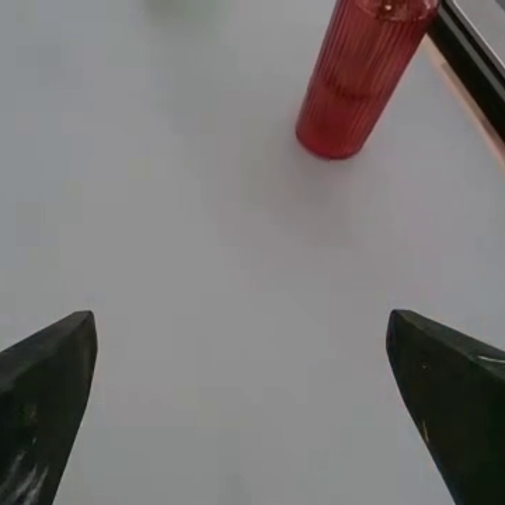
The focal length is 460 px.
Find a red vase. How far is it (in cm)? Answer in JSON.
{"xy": [378, 27], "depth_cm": 23.2}
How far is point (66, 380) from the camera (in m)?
0.086
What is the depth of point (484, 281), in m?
0.290
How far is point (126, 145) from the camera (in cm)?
32.8
